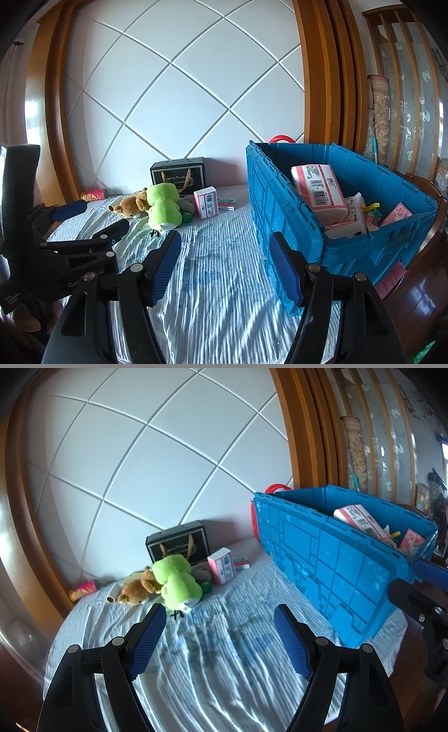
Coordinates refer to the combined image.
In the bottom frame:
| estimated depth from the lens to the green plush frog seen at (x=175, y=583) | 551 mm |
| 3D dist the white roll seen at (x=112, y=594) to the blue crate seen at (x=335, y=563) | 832 mm |
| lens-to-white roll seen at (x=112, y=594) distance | 671 mm |
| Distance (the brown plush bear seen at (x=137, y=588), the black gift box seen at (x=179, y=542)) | 279 mm |
